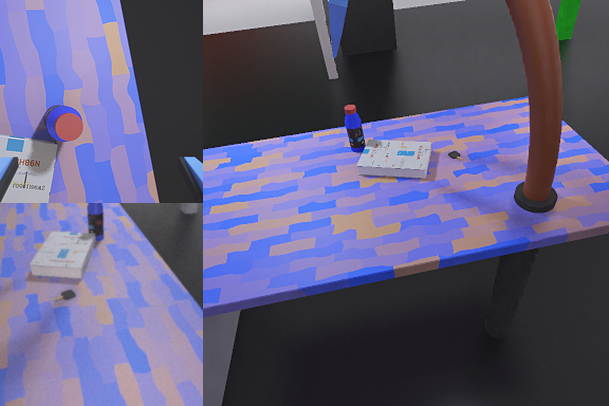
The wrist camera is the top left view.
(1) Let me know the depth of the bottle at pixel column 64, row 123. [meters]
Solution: Approximately 0.291 meters.
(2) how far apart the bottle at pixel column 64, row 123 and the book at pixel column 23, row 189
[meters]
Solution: Approximately 0.148 meters.
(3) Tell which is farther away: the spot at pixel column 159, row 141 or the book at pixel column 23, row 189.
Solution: The spot at pixel column 159, row 141.
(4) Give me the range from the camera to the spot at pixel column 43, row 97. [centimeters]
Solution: Approximately 41.1 centimeters.
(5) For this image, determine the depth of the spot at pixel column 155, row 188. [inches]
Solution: Approximately 18.1 inches.
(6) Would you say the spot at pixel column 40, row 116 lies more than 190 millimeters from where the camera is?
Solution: Yes.
